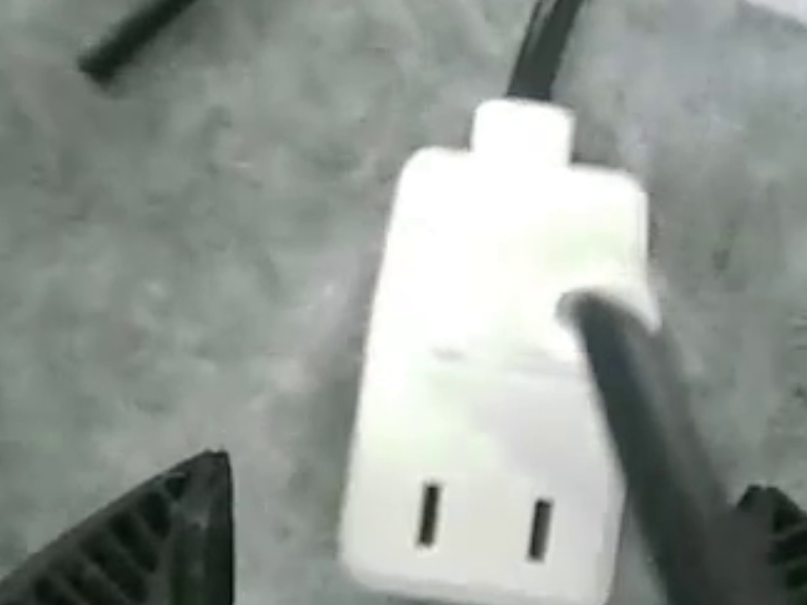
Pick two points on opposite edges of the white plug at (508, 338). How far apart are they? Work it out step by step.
Actual span ~ 5.7 cm
Opposite edges: (468, 602), (544, 106)
Span in pixels = sqrt((544 - 468)**2 + (602 - 106)**2) = 502 px
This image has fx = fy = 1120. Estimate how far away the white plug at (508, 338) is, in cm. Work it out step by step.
Depth = focal length * actual span / span in pixels = 1120 * 5.7 / 502 = 12.7 cm
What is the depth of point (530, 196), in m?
0.12
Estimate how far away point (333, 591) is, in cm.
14.2
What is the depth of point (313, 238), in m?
0.14
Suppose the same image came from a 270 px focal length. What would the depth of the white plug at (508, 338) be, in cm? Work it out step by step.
Depth = focal length * actual span / span in pixels = 270 * 5.7 / 502 = 3.1 cm
